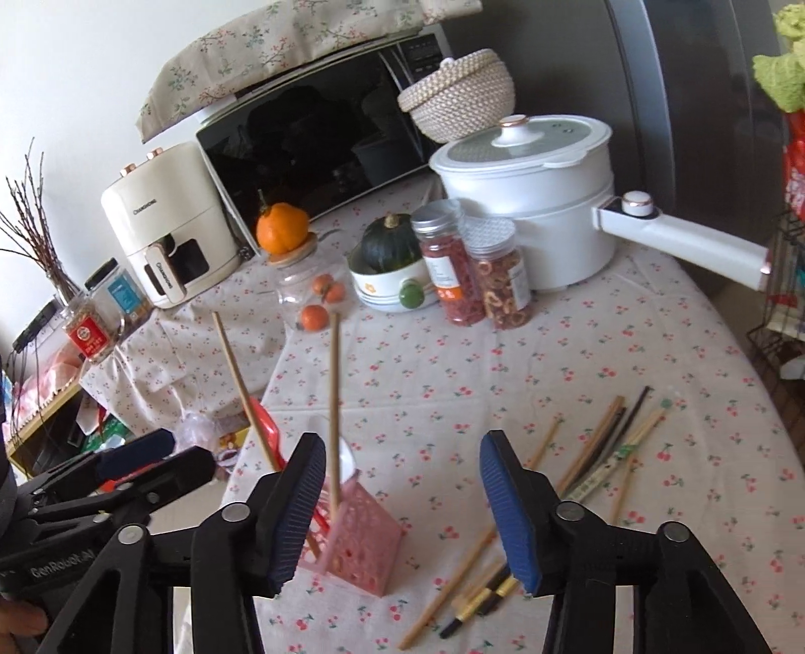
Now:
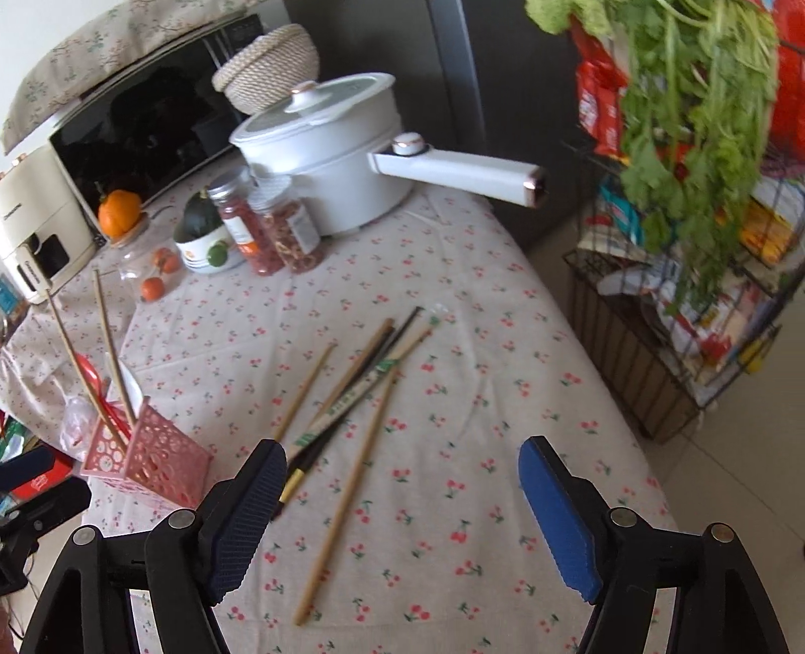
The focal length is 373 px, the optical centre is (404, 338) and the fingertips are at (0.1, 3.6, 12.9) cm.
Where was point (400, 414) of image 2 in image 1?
[639, 506]
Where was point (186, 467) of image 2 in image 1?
[381, 548]
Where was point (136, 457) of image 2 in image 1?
[337, 545]
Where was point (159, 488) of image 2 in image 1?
[352, 576]
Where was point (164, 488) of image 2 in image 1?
[356, 576]
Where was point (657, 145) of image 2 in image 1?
out of view
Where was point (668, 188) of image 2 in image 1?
out of view
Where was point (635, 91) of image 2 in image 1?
out of view
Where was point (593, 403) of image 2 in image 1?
[800, 498]
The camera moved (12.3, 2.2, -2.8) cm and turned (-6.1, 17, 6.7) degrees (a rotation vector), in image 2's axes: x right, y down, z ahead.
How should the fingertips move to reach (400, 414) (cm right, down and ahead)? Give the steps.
Same point in image 1: (639, 506)
Lens distortion: too large to triangulate
Depth ≈ 31.1 cm
Right of the camera = (x - centre x) * depth / focal length = (400 - 404) * 31.1 / 373 = -0.3 cm
Down from the camera = (y - centre y) * depth / focal length = (414 - 338) * 31.1 / 373 = 6.3 cm
From the fingertips = (right, down, depth) - fingertips = (-0.3, 6.3, 31.1) - (0.1, 3.6, 12.9) = (-0.4, 2.7, 18.2) cm
Between the fingers? no
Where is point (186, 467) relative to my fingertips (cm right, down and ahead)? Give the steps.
Same point in image 1: (381, 548)
Lens distortion: too large to triangulate
Depth ≈ 28.6 cm
Right of the camera ≈ -20.0 cm
Down from the camera ≈ 11.9 cm
From the fingertips = (right, down, depth) - fingertips = (-20.0, 11.9, 28.6) - (0.1, 3.6, 12.9) = (-20.1, 8.3, 15.7) cm
Between the fingers? no
